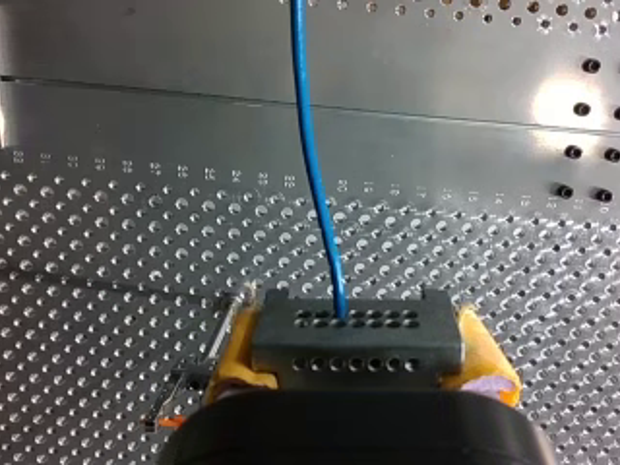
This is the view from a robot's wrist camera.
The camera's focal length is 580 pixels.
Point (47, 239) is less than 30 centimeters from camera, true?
No.
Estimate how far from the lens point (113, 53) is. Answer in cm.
42.3
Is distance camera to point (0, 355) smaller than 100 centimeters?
Yes.
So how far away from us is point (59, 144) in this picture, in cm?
44.3
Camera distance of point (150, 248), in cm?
46.3
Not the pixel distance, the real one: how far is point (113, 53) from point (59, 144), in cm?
7.9
